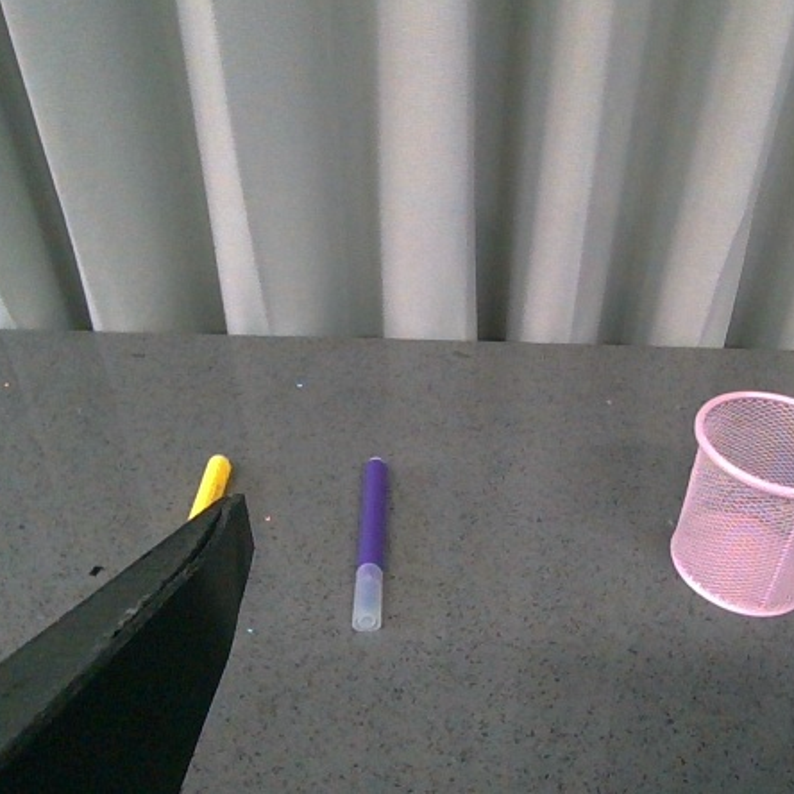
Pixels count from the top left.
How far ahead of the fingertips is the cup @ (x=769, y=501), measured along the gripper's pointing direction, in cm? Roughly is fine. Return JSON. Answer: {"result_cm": 20}
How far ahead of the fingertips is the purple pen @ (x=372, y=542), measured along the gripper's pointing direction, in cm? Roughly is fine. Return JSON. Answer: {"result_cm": 24}
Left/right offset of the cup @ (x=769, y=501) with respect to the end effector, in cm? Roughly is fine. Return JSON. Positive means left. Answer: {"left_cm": -14}
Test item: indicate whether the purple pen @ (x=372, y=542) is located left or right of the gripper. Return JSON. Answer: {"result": "left"}
